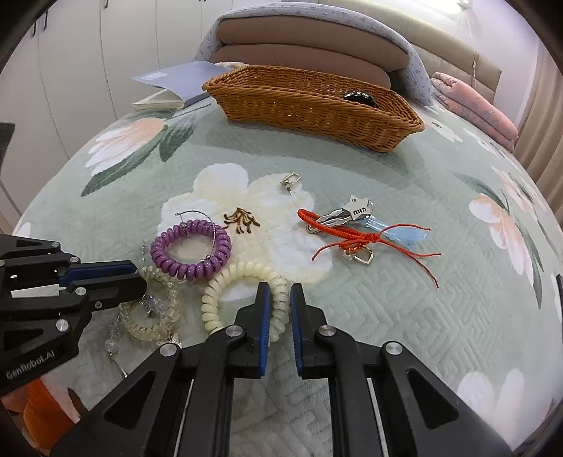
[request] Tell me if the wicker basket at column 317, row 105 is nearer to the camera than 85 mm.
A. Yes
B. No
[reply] B
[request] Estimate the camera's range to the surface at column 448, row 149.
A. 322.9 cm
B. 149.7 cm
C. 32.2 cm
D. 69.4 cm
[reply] C
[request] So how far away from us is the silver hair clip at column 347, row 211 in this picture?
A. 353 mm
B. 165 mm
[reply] B
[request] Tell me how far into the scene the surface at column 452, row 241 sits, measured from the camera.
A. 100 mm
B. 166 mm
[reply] B
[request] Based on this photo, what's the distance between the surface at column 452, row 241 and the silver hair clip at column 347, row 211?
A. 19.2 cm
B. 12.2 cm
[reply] B
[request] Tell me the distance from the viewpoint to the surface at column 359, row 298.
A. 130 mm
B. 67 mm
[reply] A
